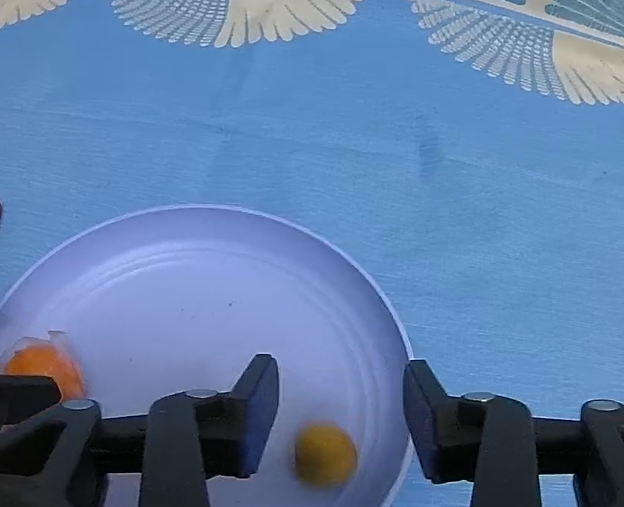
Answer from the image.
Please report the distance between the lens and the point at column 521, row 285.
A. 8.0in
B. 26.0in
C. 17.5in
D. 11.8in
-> D. 11.8in
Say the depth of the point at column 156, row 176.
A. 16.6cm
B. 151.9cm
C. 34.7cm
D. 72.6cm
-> C. 34.7cm
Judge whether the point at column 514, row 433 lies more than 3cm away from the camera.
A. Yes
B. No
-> A. Yes
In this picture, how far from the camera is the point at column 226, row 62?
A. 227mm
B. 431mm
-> B. 431mm
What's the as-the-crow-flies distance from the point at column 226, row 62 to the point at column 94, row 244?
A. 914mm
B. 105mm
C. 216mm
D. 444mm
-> C. 216mm
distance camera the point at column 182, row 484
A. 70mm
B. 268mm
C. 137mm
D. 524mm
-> A. 70mm
